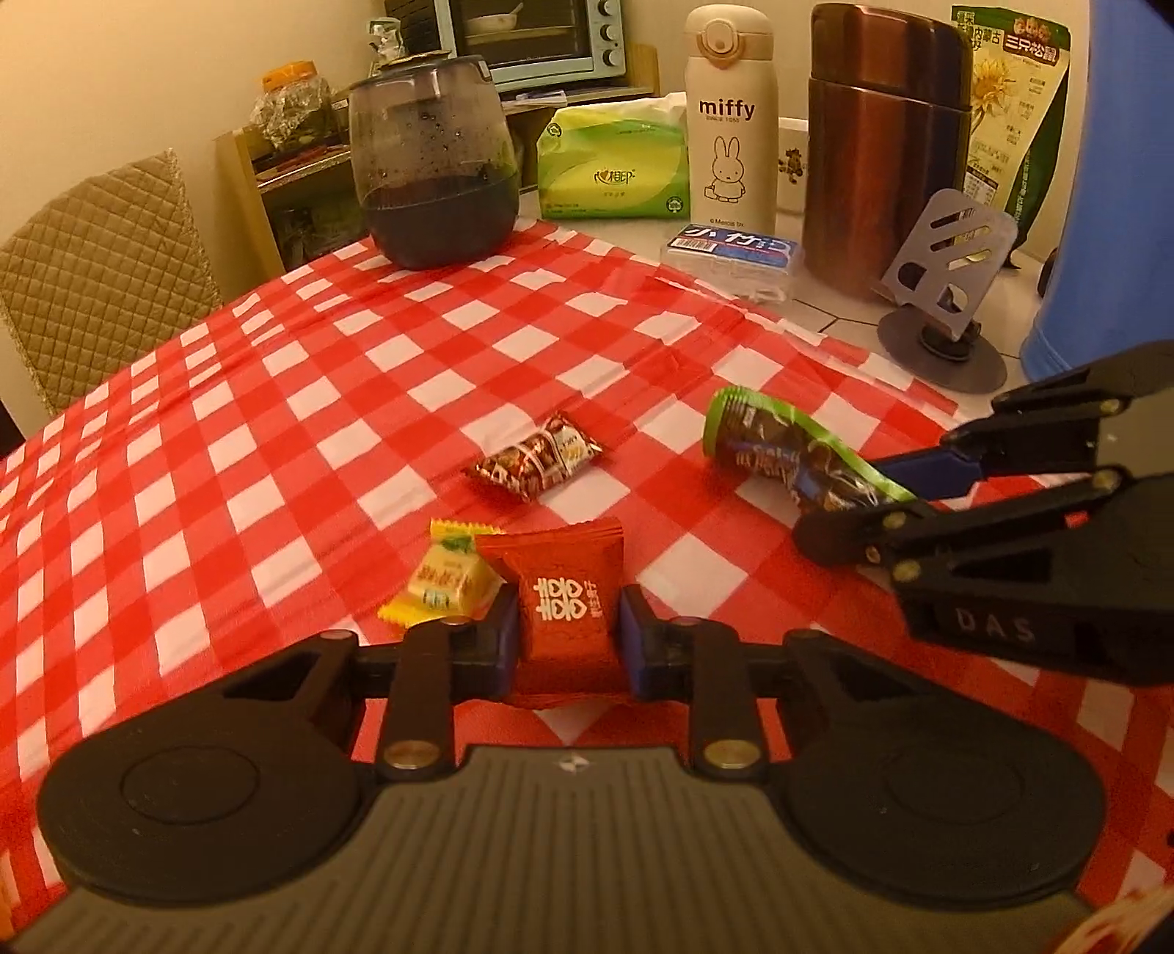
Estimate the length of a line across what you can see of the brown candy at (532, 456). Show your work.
True size ≈ 2.2 cm
Endpoints: (522, 439), (552, 488)
Size in the image = √((552 - 522)² + (488 - 439)²) = 57 px
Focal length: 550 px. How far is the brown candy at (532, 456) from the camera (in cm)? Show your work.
Depth = focal length · true size / size in the image = 550 · 2.2 / 57 = 21.2 cm
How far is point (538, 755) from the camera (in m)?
0.060
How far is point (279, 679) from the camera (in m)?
0.079
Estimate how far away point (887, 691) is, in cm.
7.2
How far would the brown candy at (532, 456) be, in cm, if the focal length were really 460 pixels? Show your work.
Depth = focal length · true size / size in the image = 460 · 2.2 / 57 = 17.8 cm
